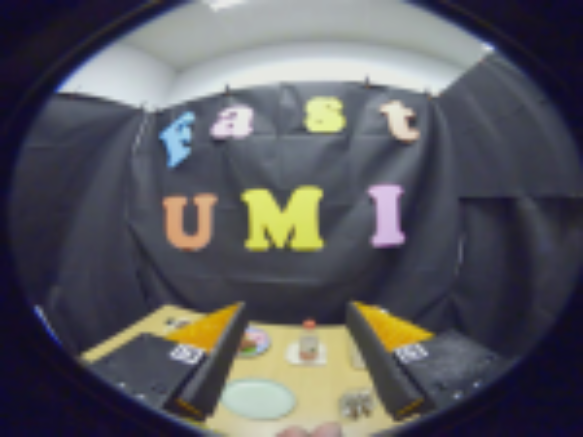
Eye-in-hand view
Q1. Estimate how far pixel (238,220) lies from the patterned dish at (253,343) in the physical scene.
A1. roughly 0.599 m

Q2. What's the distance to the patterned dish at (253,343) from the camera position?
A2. roughly 0.577 m

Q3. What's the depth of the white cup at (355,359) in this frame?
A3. roughly 0.393 m

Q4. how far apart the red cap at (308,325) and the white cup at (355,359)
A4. roughly 0.205 m

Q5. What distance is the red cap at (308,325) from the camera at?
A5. roughly 0.439 m

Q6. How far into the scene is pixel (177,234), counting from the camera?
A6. roughly 0.870 m

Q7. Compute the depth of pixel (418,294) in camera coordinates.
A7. roughly 0.744 m

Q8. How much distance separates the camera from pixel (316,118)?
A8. roughly 0.829 m

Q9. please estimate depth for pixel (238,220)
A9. roughly 0.849 m

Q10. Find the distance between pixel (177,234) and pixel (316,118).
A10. roughly 0.954 m

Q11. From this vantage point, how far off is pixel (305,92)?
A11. roughly 0.838 m

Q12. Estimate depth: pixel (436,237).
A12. roughly 0.732 m

